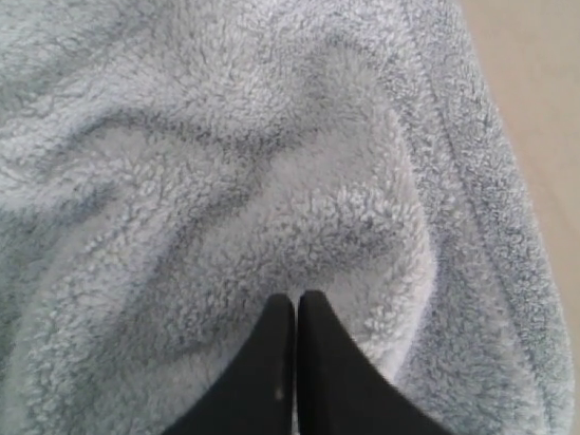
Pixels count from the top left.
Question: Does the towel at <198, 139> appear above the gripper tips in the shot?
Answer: Yes.

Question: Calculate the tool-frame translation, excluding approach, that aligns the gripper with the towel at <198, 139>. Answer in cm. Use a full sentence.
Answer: To center the towel at <198, 139> on the tool axis, the gripper moves 3.0 centimeters to the left and 2.9 centimeters up.

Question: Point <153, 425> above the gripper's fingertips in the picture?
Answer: No.

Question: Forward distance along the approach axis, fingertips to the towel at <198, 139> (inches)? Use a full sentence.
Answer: The forward offset of the towel at <198, 139> from the gripper's fingertips along the approach axis is 2.4 inches.

